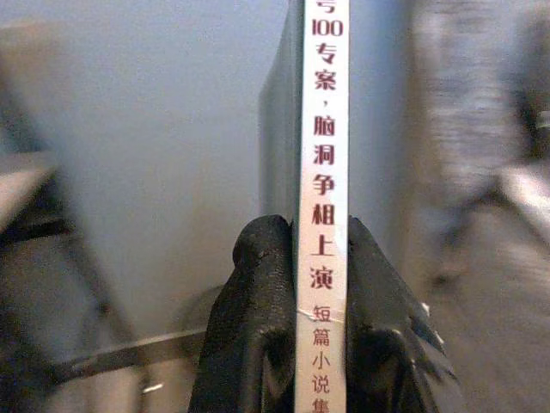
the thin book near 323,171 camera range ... 7 centimetres.
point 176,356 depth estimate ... 96 centimetres.
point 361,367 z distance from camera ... 6 centimetres.
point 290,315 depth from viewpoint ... 6 centimetres.
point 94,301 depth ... 82 centimetres.
